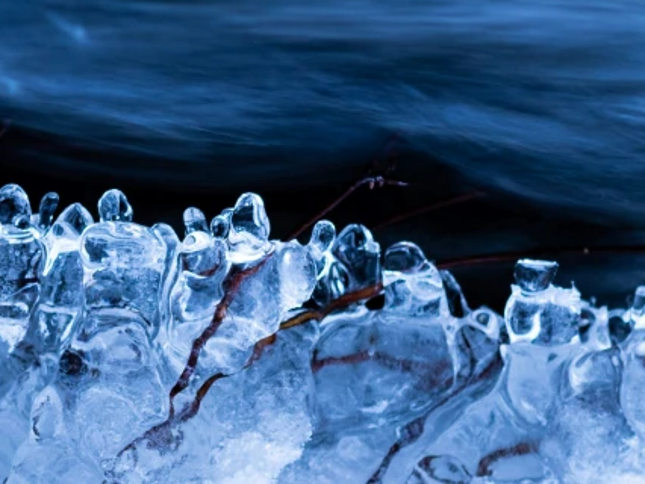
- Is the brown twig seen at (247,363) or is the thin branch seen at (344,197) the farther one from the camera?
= thin branch
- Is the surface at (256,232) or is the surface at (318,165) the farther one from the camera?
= surface at (318,165)
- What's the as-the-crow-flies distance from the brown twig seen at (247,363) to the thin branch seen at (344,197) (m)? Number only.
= 0.090
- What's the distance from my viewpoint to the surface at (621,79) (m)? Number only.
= 0.442
